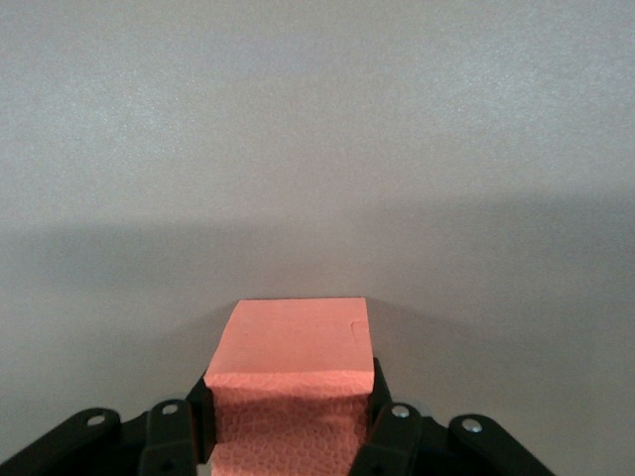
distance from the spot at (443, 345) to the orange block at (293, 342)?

Straight line: 80 mm.

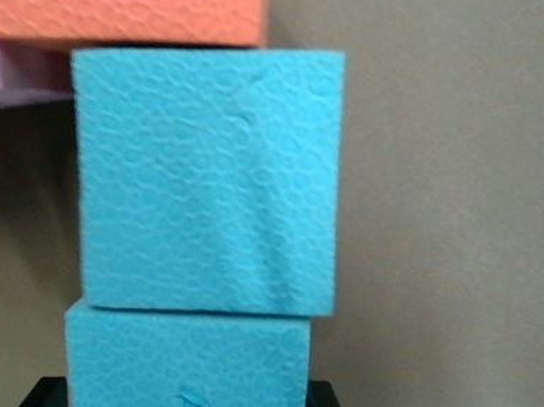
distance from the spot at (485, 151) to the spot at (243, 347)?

Straight line: 103 mm.

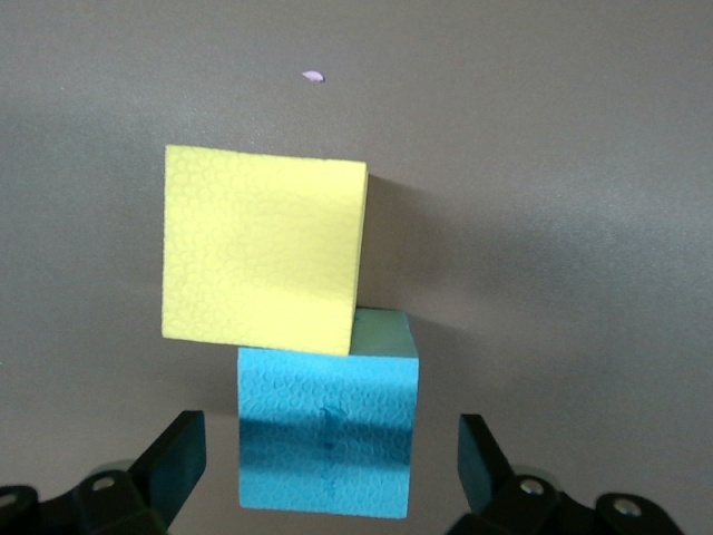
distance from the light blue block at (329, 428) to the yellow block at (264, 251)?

Straight line: 63 mm.

